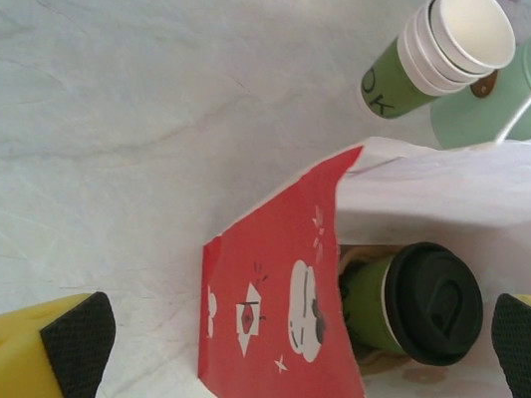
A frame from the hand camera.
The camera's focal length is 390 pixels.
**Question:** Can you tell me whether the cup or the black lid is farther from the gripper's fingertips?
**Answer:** The cup

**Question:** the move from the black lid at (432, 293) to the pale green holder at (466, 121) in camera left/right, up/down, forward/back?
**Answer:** 10.2 cm to the right, 14.4 cm up, 18.4 cm forward

